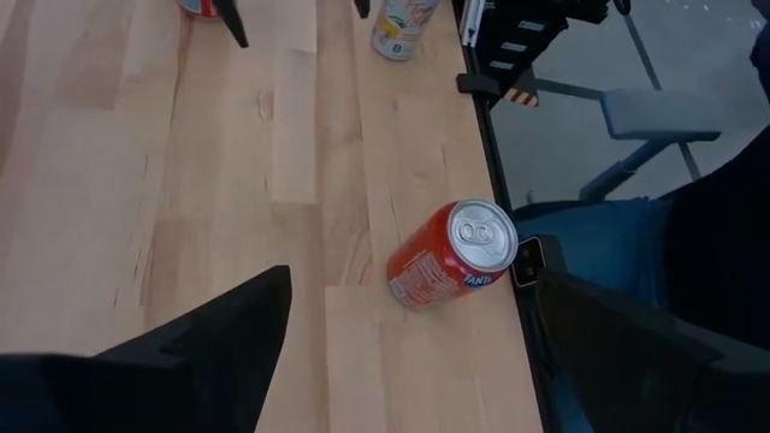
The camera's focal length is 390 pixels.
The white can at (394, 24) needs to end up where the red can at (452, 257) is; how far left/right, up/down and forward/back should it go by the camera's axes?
3.7 cm right; 24.3 cm down; 16.8 cm back
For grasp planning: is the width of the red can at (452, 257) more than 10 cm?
no
